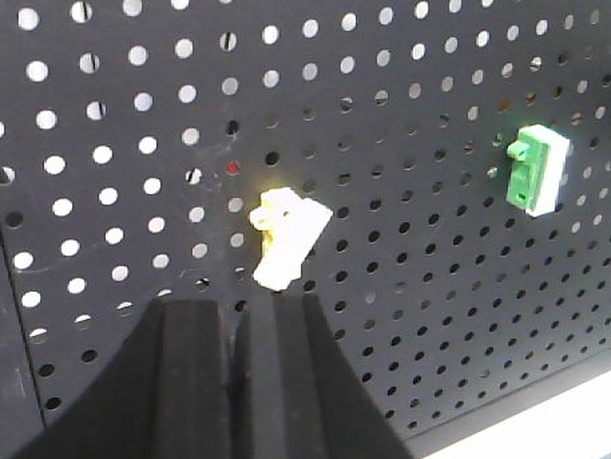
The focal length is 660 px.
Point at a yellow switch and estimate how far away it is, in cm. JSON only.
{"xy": [288, 233], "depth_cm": 24.9}
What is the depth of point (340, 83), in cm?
24.9
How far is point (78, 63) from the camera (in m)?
0.21
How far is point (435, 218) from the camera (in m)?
0.30
